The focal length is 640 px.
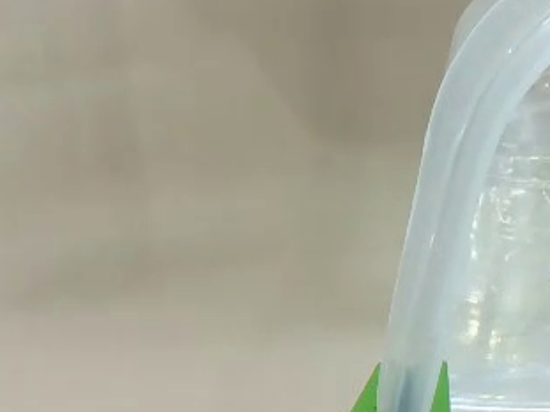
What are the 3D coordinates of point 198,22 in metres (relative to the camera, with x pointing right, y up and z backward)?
(-0.034, 0.078, -0.266)

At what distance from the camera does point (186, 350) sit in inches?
13.45

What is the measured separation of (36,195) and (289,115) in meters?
0.129

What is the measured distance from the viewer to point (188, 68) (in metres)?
0.275

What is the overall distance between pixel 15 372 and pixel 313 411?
0.179m

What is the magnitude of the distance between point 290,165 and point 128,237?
8.8 centimetres

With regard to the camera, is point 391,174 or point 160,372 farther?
point 160,372

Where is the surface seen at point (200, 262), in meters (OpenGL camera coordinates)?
(-0.037, -0.028, -0.318)

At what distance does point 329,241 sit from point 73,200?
0.417ft

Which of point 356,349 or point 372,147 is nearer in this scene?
point 372,147

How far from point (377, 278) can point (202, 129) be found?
116 mm

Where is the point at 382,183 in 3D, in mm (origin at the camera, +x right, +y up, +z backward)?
(50, 11, -299)

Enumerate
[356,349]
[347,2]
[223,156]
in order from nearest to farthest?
[347,2] → [223,156] → [356,349]

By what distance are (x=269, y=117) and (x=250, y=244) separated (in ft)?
0.215

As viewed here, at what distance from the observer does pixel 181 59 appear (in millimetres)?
273

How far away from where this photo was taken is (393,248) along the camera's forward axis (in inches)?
12.34

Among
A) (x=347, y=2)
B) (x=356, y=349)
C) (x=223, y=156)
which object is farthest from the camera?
(x=356, y=349)

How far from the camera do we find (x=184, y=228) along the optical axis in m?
0.309

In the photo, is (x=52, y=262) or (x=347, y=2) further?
(x=52, y=262)

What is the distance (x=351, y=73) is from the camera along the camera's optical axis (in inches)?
10.87

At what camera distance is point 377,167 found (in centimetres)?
29.5

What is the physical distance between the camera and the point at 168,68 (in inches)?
10.82

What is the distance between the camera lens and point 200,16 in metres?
0.265
